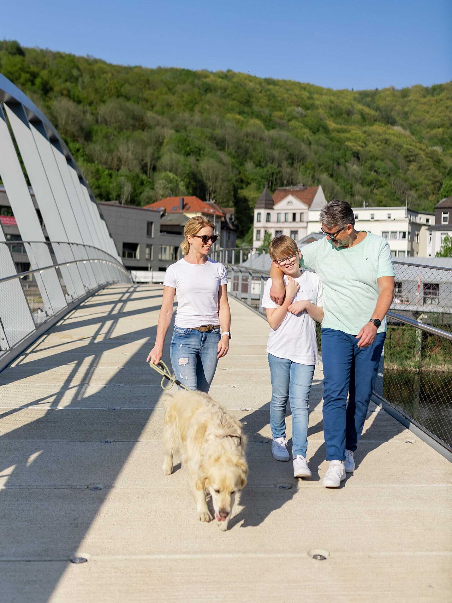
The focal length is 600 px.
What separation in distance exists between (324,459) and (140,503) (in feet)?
4.96

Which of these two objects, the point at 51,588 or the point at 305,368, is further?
the point at 305,368

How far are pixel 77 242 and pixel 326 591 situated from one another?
1619 centimetres

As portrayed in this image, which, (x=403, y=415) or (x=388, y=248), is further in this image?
(x=403, y=415)

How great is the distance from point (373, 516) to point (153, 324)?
7.96 m

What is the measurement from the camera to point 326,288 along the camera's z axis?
410 cm

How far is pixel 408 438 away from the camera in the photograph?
195 inches

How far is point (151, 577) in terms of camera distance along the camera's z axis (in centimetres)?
272

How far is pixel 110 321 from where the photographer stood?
36.9 ft

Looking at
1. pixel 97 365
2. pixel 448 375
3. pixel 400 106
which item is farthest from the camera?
pixel 400 106

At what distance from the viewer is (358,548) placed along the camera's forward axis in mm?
3039

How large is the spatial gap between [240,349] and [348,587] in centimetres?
632

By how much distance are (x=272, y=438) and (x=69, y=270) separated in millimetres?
9885

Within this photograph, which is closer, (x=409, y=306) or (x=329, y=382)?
(x=329, y=382)

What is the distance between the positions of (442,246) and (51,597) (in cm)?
6867

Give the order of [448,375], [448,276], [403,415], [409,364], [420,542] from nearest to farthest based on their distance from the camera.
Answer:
[420,542] → [403,415] → [409,364] → [448,375] → [448,276]

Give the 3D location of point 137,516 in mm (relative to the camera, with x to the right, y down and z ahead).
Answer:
(-492, 1200, 3357)

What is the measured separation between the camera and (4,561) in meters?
2.82

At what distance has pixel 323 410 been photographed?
4.03 metres

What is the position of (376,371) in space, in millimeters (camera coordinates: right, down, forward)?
(1021, 470, 4062)

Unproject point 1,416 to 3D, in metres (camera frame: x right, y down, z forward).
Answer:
(-1.93, 0.99, 5.19)

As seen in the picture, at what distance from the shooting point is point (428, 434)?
4.86 metres

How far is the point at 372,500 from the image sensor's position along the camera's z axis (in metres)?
3.68
